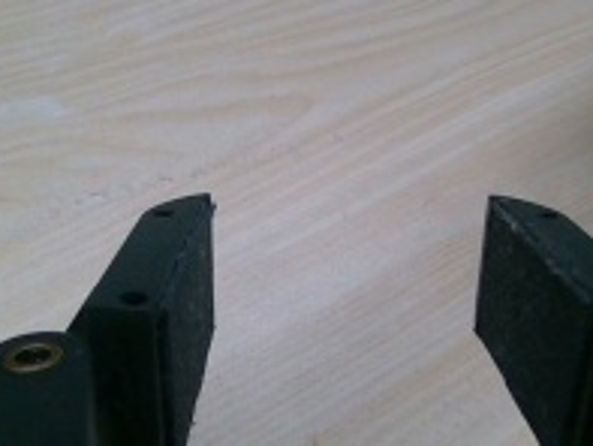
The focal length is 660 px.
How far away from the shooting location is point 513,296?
3.97 inches

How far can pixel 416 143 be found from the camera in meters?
0.23

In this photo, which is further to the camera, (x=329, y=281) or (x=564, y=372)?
(x=329, y=281)

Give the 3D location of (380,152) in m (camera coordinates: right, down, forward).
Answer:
(0.029, -0.024, 0.229)

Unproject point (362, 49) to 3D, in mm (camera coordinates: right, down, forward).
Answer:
(27, -69, 265)

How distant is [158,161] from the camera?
0.21 metres

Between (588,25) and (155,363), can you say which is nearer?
(155,363)

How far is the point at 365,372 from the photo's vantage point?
0.17m

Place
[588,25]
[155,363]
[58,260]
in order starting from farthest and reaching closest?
[588,25], [58,260], [155,363]

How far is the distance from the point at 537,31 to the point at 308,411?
21.2 cm

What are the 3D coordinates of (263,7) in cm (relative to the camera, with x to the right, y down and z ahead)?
(-1.4, -8.9, 27.4)

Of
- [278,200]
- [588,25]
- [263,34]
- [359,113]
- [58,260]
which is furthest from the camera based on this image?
[588,25]

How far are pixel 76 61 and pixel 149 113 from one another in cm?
3.6

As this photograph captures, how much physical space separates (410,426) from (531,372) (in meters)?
0.08

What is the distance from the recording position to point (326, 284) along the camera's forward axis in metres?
0.19

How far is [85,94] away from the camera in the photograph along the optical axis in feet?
0.74

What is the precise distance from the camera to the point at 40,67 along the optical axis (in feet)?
0.76

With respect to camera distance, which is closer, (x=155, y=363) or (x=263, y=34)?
(x=155, y=363)

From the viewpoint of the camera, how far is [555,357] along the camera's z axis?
8.5cm

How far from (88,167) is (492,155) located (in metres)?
0.14

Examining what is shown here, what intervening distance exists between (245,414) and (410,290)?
6.3cm

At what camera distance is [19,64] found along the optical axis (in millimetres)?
231

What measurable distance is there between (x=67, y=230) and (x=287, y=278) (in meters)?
0.07
